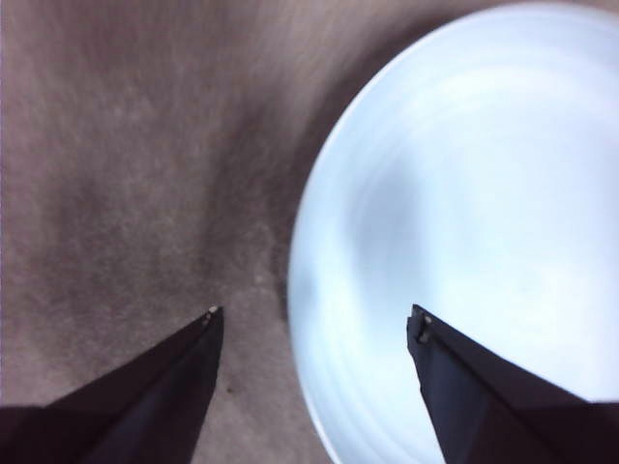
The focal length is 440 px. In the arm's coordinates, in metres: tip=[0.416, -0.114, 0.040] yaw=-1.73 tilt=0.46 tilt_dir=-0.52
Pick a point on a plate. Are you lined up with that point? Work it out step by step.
Plate: at (460, 195)
Spot straight below the gripper: (311, 317)
Error right in the picture ≈ 0.061 m
Error up in the picture ≈ 0.043 m
Picture right, in the arm's axes = (cos(yaw), sin(yaw)) = (cos(-1.73), sin(-1.73)) = (-0.159, -0.987)
Picture up, in the arm's axes = (-sin(yaw), cos(yaw)) = (0.987, -0.159)
Move = error right · picture right + error up · picture up = 0.061 · (-0.159, -0.987) + 0.043 · (0.987, -0.159) = (0.033, -0.067) m
New position = tip + move = (0.416, -0.114) + (0.033, -0.067) = (0.449, -0.181) m
Length of the move = √(0.033² + (-0.067)²) = 0.075 m
Lined up (within 0.02 m)? 0.075 ≥ 0.02, so no
